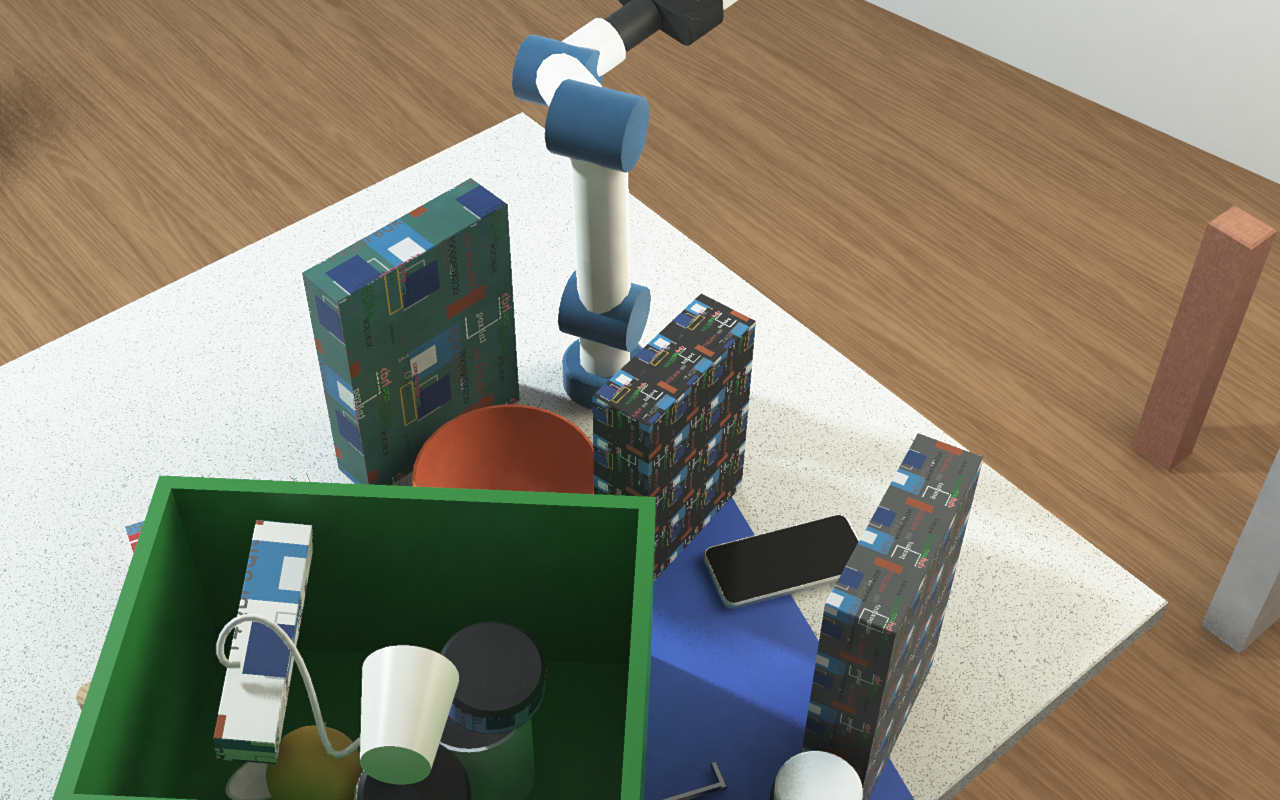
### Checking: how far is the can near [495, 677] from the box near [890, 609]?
0.32 metres

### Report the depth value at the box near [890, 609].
1.15 metres

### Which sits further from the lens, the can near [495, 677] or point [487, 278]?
point [487, 278]

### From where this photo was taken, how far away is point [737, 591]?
1.50 metres

